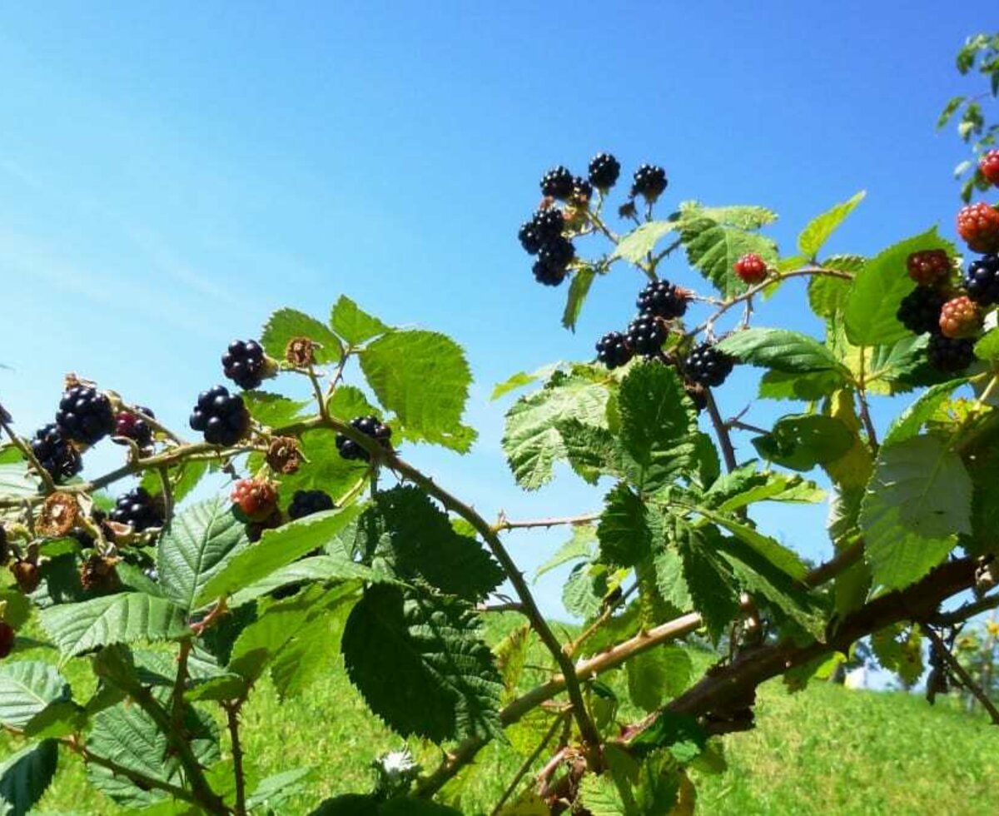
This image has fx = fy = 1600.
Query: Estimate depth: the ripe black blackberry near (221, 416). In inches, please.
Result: Somewhere near 20.0 inches.
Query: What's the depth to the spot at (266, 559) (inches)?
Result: Its depth is about 17.8 inches.
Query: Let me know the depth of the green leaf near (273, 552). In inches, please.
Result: The camera is 17.7 inches from the green leaf near (273, 552).
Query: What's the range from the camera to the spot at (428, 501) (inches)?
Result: Looks like 20.4 inches.
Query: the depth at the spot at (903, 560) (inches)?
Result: Approximately 21.7 inches.
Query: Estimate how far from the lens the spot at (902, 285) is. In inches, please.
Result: That's 23.6 inches.
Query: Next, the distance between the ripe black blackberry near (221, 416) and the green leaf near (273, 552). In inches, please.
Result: roughly 3.0 inches
